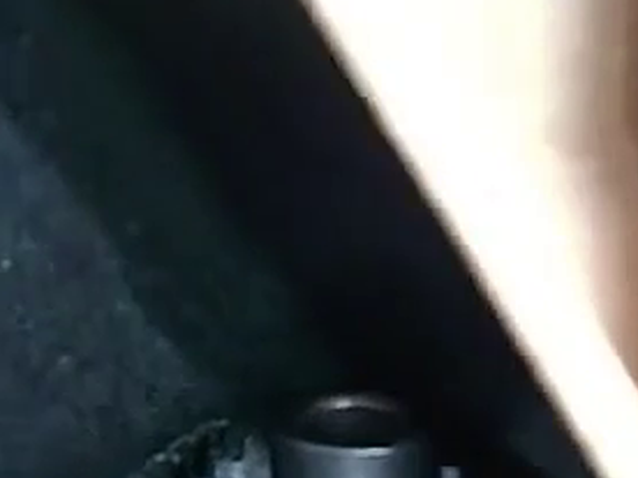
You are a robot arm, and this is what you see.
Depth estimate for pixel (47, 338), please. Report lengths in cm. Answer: 12.7 cm.
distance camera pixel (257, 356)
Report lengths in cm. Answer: 13.0 cm.
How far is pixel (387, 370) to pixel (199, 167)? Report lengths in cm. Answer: 3.5 cm.
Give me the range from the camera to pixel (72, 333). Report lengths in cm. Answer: 12.8 cm.
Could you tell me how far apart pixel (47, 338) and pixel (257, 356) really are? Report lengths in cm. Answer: 2.5 cm.
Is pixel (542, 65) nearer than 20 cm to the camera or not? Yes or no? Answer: Yes.
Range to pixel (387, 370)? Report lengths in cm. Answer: 13.2 cm.
